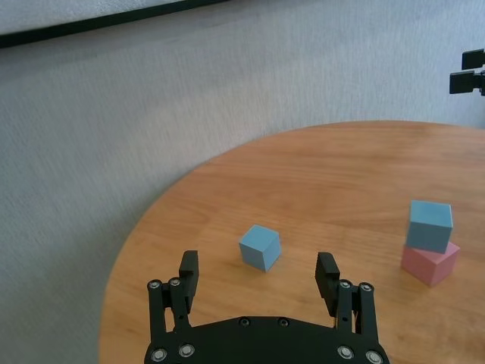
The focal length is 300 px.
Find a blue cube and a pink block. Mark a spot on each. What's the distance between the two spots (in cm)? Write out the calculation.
Blue cube: at (260, 246), depth: about 29.3 cm
Pink block: at (430, 267), depth: about 24.7 cm
Offset across the image: about 14.0 cm
Depth offset = 29.3 - 24.7 = 4.6 cm
Total distance = sqrt(offset across the image^2 + depth offset^2) = sqrt(14.0^2 + 4.6^2) = 14.7 cm
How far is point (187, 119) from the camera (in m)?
0.494
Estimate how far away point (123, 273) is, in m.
0.338
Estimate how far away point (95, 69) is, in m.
0.394
